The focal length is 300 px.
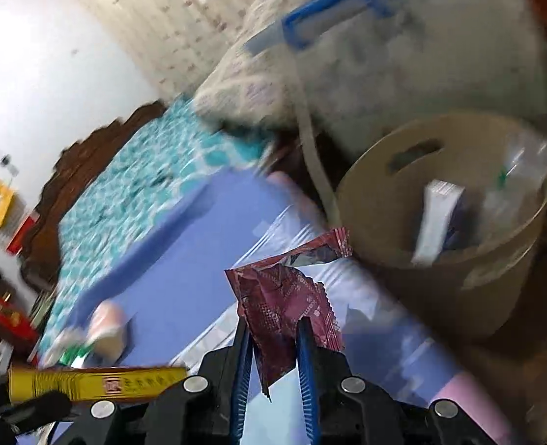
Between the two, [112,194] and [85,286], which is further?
[112,194]

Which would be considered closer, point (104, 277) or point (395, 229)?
point (395, 229)

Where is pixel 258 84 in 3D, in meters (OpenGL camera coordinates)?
(-0.029, 0.278, -0.566)

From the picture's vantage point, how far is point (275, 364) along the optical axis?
0.109 metres

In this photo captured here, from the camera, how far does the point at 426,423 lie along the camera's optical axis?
0.060m

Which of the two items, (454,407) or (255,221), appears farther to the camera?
(255,221)

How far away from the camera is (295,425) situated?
141 mm

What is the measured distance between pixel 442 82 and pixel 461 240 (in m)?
0.192

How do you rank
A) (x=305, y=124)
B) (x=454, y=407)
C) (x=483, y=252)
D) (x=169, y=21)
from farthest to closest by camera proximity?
(x=169, y=21) > (x=305, y=124) > (x=483, y=252) > (x=454, y=407)

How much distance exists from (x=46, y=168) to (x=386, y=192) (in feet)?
8.015

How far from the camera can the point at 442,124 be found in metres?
0.308

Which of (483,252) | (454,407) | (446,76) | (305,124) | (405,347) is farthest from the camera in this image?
(305,124)

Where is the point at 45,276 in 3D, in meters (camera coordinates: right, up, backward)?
(-1.767, -0.357, -1.832)

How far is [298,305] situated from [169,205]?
2.029 ft

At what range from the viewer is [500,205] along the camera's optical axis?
21.8 cm

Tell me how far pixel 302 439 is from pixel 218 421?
0.327 feet

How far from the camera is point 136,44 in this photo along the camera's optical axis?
189.1cm

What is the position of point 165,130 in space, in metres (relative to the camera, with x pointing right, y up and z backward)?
(-0.745, 0.654, -1.956)

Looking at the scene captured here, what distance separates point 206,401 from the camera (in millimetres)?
69

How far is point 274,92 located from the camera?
557mm

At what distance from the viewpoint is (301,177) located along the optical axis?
1.906ft

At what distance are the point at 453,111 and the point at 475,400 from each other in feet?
1.019

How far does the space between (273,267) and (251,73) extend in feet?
1.823
